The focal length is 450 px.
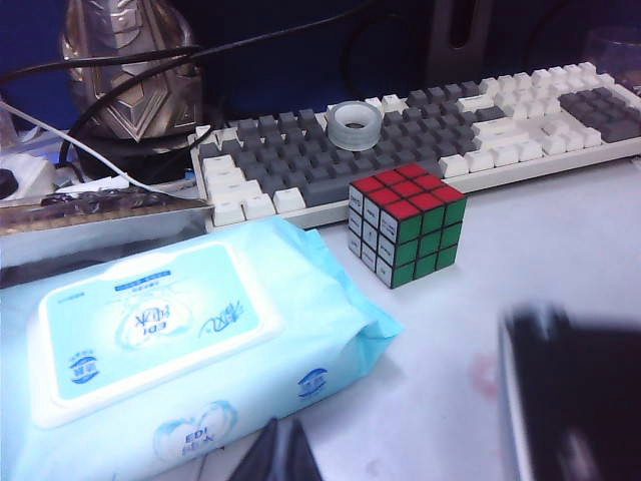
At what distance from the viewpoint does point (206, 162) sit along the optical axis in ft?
1.273

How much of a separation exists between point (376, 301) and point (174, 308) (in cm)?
13.4

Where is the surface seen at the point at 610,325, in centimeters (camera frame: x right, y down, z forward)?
(17.1, 5.1, 27.8)

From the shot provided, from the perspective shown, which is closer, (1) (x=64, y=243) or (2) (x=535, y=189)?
(1) (x=64, y=243)

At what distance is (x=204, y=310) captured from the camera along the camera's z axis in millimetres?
220

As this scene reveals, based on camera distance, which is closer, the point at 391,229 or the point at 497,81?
the point at 391,229

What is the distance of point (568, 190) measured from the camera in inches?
15.54

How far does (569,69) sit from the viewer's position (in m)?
0.495

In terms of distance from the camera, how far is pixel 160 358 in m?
0.199

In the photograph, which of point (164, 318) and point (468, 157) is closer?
point (164, 318)

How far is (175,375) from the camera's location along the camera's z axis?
7.63 inches

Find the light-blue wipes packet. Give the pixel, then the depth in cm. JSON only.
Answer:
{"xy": [170, 340], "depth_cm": 20.6}

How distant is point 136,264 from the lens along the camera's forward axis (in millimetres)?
244

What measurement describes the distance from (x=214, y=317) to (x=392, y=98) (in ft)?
1.047

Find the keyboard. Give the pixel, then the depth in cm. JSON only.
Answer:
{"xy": [451, 130], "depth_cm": 41.5}

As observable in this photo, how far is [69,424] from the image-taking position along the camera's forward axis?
0.586ft

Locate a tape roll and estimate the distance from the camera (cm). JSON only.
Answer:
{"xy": [354, 124], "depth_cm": 41.3}

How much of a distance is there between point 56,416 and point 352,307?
134mm

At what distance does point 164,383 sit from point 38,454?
0.050 m

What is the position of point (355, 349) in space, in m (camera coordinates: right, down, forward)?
(0.013, 0.052, 0.221)
